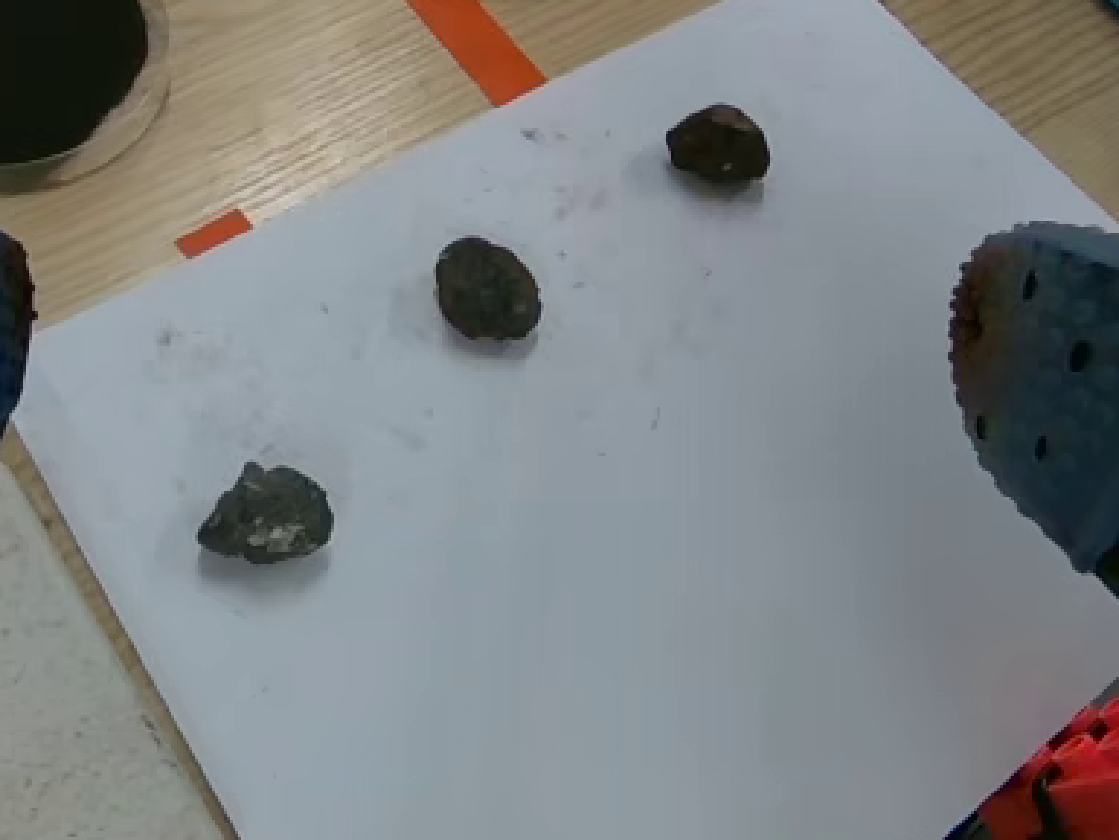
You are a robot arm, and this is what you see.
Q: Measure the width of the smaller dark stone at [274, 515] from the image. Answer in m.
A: 0.026 m
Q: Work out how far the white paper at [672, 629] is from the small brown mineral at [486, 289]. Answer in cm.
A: 9.1 cm
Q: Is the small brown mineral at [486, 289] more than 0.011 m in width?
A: Yep
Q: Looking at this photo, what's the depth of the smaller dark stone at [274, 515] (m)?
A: 0.248 m
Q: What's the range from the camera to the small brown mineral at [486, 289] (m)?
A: 0.284 m
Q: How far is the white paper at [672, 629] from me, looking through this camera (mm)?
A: 262 mm
